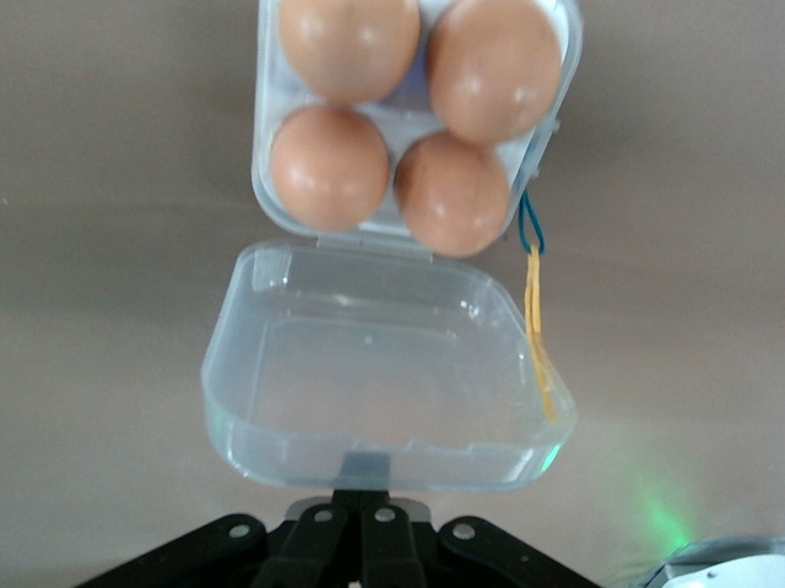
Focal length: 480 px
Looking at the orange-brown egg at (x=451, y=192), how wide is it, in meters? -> Somewhere near 0.04 m.
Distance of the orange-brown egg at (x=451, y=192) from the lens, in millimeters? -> Close to 170 mm.
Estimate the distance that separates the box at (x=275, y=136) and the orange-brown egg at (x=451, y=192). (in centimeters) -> Looks like 7 cm.
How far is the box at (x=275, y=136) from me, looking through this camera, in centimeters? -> 17 cm, roughly.
